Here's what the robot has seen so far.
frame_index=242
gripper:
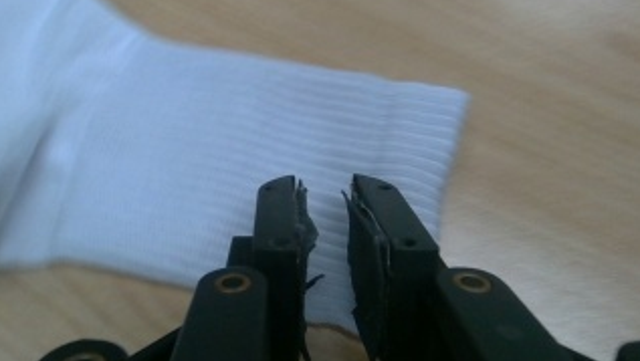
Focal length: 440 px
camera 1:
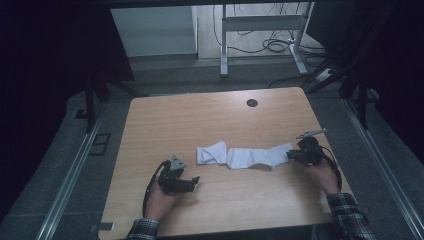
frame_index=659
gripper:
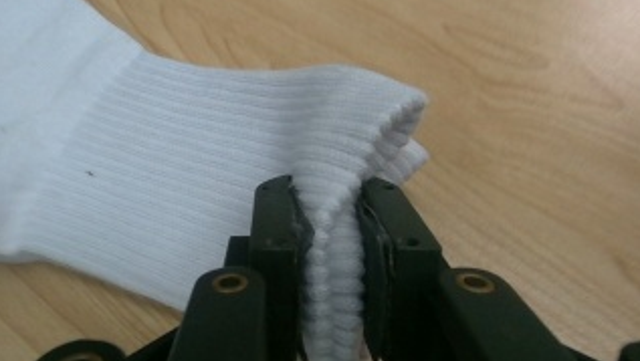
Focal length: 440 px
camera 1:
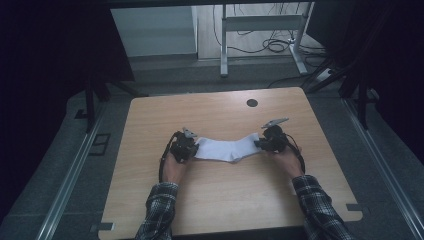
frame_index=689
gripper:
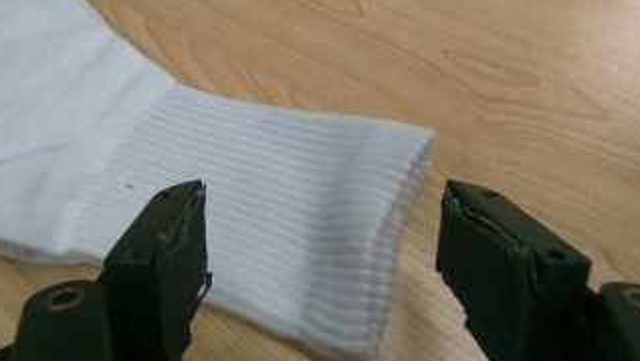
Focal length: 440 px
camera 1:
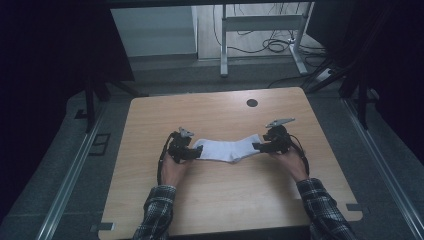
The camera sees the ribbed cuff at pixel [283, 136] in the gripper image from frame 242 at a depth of thirteen centimetres.
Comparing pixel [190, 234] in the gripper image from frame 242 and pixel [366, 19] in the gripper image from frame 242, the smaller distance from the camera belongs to pixel [190, 234] in the gripper image from frame 242.
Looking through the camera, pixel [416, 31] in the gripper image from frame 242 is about fourteen centimetres away.
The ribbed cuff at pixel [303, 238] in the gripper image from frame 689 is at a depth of thirteen centimetres.
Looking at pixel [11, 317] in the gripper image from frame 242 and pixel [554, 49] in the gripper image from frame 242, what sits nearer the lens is pixel [11, 317] in the gripper image from frame 242.
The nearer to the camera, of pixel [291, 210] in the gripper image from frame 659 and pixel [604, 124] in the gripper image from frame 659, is pixel [291, 210] in the gripper image from frame 659.
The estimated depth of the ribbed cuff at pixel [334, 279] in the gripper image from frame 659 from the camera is eight centimetres.
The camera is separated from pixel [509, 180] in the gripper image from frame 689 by fifteen centimetres.
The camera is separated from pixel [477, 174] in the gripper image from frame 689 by fifteen centimetres.
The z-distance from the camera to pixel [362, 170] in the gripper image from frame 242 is thirteen centimetres.
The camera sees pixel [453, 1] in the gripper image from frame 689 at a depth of nineteen centimetres.
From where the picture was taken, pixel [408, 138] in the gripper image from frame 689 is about thirteen centimetres away.
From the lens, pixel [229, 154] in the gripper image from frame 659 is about twelve centimetres away.
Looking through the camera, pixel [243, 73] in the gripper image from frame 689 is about eighteen centimetres away.
